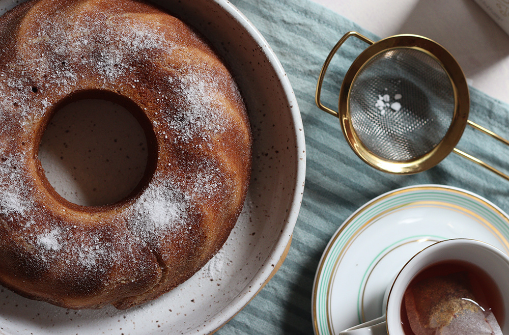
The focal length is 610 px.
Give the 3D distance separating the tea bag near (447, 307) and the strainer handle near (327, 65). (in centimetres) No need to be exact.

15 cm

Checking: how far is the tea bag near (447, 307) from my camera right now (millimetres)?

337 mm

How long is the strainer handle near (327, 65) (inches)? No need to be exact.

2 in

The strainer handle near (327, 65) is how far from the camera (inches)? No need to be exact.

14 in

